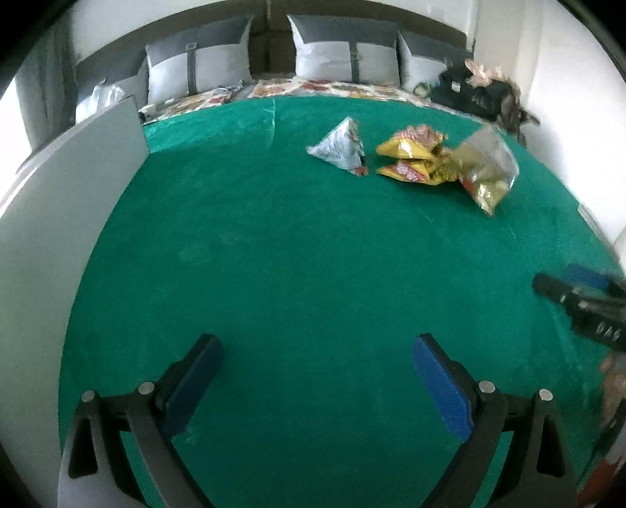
Input: Let me know the depth of point (411, 435). [cm] No need to be exact.
Output: Its depth is about 9 centimetres.
Input: Distance of point (140, 268) from the lens? [cm] No need to be exact.
Output: About 14 centimetres.
Input: From the camera's point of view, is point (461, 261) more than 25 centimetres away? Yes or no?
Output: No
Input: In this image, which is closer: point (450, 262) or point (257, 84)?
Output: point (450, 262)
Input: So how far is point (461, 261) from point (257, 84)? [cm] No need to be exact.
Output: Best guess: 115 centimetres.
